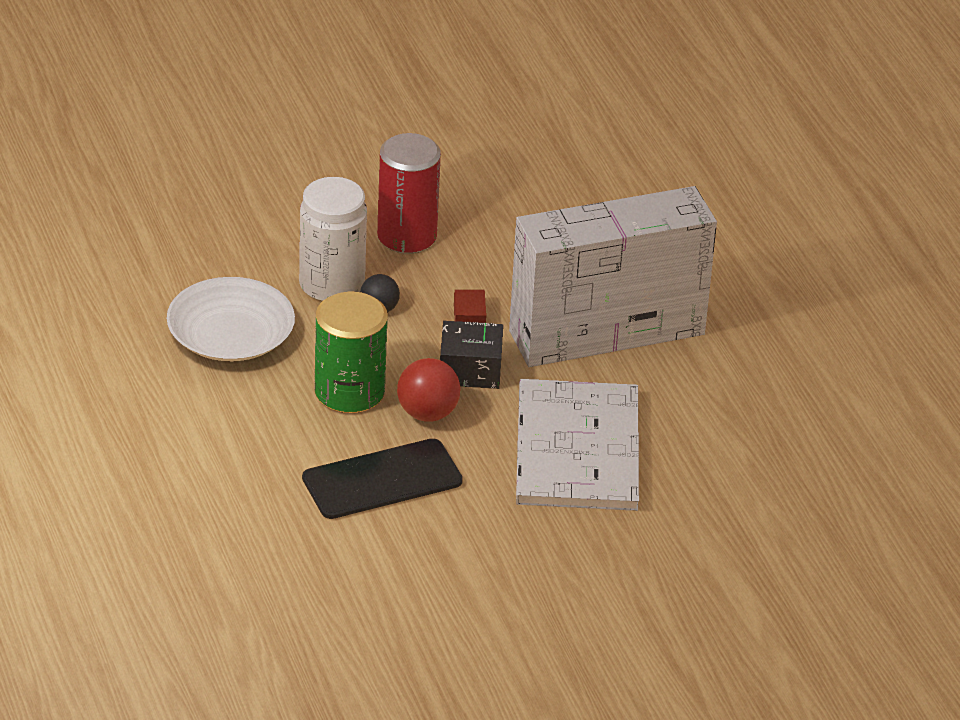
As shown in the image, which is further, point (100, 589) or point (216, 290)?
point (216, 290)

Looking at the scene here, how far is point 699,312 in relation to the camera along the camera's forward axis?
155.31 inches

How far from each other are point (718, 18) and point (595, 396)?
735 millimetres

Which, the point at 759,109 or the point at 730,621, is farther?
the point at 759,109

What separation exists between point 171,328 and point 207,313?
0.067 m

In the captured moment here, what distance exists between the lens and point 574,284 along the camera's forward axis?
386.0 centimetres

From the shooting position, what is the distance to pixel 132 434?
3.807m

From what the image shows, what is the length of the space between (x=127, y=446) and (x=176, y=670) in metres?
0.328

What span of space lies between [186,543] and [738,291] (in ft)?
2.357

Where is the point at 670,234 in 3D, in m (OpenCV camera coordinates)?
(0.199, -0.131, 3.859)

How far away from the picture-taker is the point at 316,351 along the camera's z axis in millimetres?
3822

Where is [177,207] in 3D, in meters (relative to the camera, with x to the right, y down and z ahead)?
(-0.336, -0.170, 4.098)

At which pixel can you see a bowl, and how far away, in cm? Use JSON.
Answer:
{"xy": [230, 318], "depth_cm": 395.0}

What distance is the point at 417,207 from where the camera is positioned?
4.009 m

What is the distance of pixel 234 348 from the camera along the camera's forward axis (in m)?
3.912

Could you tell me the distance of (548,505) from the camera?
3.751m

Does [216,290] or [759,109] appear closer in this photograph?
[216,290]

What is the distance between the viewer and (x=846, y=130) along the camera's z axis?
4.263 meters
